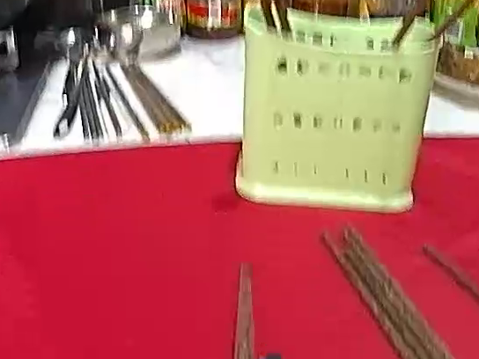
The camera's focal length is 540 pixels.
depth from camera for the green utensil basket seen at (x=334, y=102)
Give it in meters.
0.370 meters

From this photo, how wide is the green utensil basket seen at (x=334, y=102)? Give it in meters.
0.132 meters

